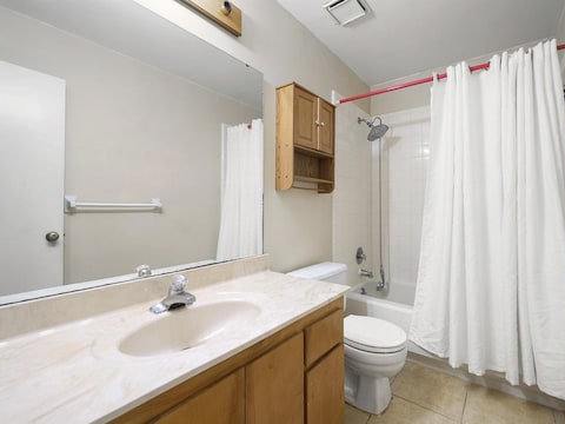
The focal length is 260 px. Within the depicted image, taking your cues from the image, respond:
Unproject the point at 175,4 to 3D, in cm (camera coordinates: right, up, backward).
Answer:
(-44, 89, -119)

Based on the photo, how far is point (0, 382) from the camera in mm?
602

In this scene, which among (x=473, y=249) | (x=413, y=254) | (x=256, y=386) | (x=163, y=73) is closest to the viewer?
(x=256, y=386)

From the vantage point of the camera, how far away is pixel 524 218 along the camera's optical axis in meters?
1.24

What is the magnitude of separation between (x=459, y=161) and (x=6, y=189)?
1.93 metres

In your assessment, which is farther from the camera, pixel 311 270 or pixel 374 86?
pixel 374 86

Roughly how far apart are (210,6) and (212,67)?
26cm

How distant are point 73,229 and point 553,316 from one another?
208cm

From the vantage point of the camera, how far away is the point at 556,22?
1537 mm

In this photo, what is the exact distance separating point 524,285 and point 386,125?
1747mm

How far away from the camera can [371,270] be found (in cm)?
254

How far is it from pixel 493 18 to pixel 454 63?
537mm

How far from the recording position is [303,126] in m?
1.59

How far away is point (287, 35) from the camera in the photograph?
5.49ft

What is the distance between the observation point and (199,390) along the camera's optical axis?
25.1 inches

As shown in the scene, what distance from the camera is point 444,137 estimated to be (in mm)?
1502

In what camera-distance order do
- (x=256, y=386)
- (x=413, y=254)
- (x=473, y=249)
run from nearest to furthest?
(x=256, y=386) < (x=473, y=249) < (x=413, y=254)

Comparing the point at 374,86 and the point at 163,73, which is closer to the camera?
the point at 163,73

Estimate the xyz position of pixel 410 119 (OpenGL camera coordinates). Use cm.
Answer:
(122, 87, -234)

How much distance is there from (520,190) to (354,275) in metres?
1.38

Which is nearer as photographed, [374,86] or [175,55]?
[175,55]

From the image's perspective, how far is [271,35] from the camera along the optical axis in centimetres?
158

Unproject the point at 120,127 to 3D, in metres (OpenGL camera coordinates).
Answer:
(-0.57, 0.30, -1.02)
